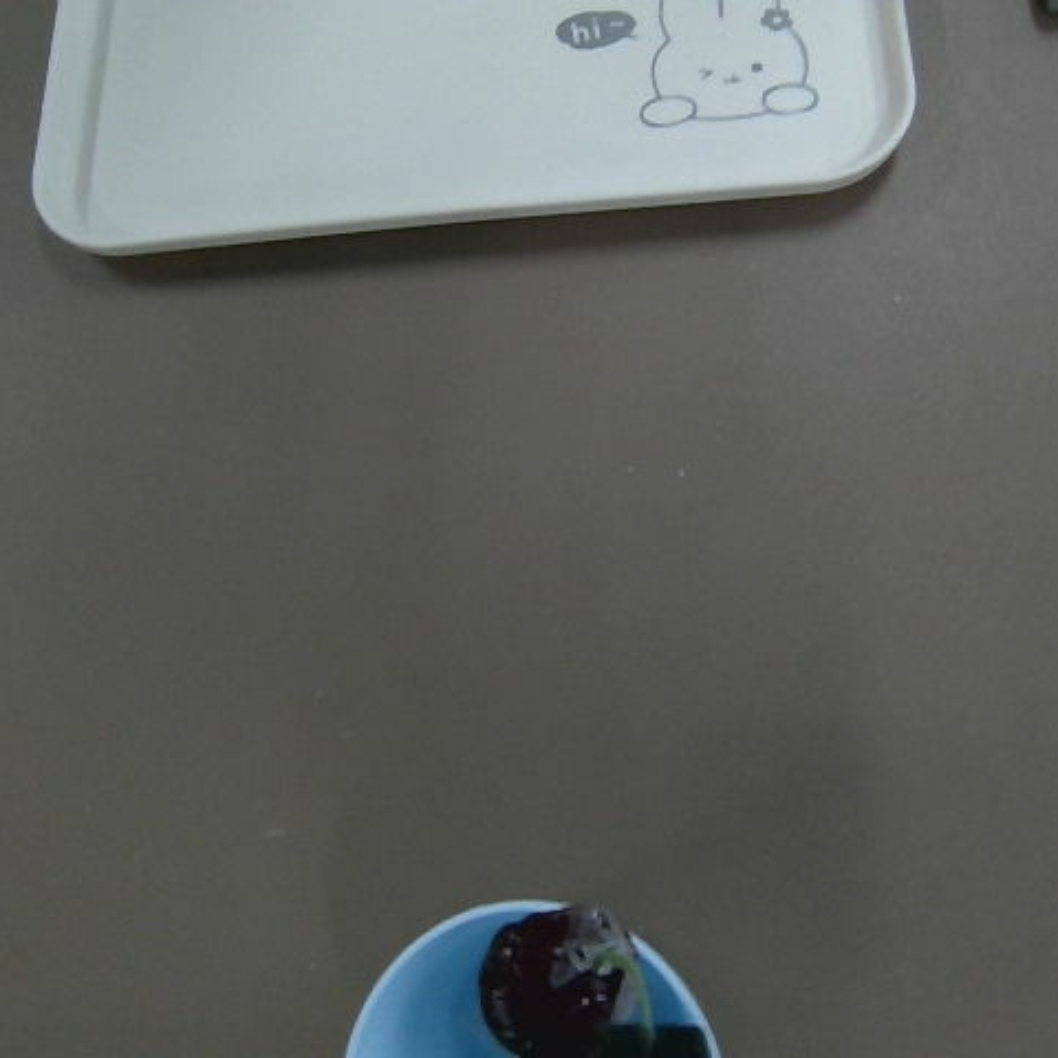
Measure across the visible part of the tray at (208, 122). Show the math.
Actual span ≈ 31.0 cm
Edge pixels: (40, 126), (904, 126)
Apparent span = 904 − 40 = 864 px
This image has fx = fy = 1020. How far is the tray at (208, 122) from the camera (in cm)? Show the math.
Distance from the camera = focal length × actual span / apparent span = 1020 × 31.0 / 864 = 36.6 cm
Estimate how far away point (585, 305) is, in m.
0.34
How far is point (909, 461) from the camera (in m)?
0.31
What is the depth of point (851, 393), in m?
0.32
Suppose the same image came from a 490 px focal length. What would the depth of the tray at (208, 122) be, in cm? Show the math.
Distance from the camera = focal length × actual span / apparent span = 490 × 31.0 / 864 = 17.6 cm
